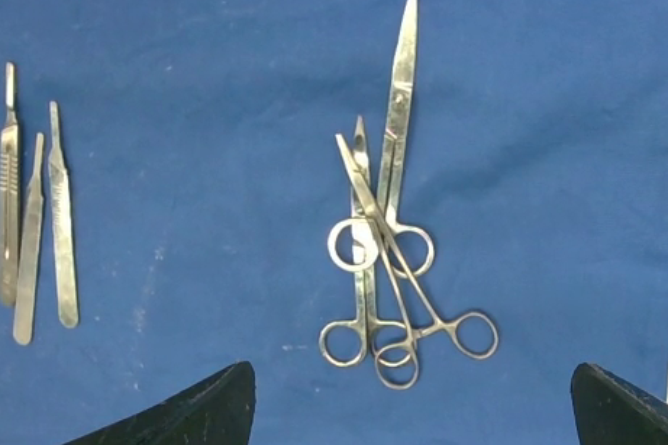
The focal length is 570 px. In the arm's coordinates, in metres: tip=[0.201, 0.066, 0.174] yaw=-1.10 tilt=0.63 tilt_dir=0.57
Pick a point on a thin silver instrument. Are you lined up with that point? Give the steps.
Thin silver instrument: at (23, 315)
Spot straight below the gripper: (437, 266)
Offset right in the image ≈ -0.240 m
Offset up in the image ≈ -0.030 m
Image right, in the arm's axes = (cos(yaw), sin(yaw)) = (cos(-1.10), sin(-1.10)) = (0.454, -0.891)
Image up, in the arm's axes = (-sin(yaw), cos(yaw)) = (0.891, 0.454)
Move = offset right × image right + offset up × image up = -0.240 × (0.454, -0.891) + (-0.030) × (0.891, 0.454) = (-0.136, 0.200) m
Target = tip + move = (0.201, 0.066) + (-0.136, 0.200) = (0.065, 0.266) m
Distance to move = √((-0.136)² + 0.200²) = 0.242 m
Lined up (within 0.02 m)? 0.242 ≥ 0.02, so no
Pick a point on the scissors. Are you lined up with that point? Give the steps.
Scissors: at (403, 61)
Spot straight below the gripper: (437, 266)
Offset right in the image ≈ -0.017 m
Offset up in the image ≈ 0.102 m
Image right, in the arm's axes = (cos(yaw), sin(yaw)) = (cos(-1.10), sin(-1.10)) = (0.454, -0.891)
Image up, in the arm's axes = (-sin(yaw), cos(yaw)) = (0.891, 0.454)
Move = offset right × image right + offset up × image up = -0.017 × (0.454, -0.891) + 0.102 × (0.891, 0.454) = (0.083, 0.061) m
Target = tip + move = (0.201, 0.066) + (0.083, 0.061) = (0.284, 0.127) m
Distance to move = √(0.083² + 0.061²) = 0.103 m
Lined up (within 0.02 m)? 0.103 ≥ 0.02, so no
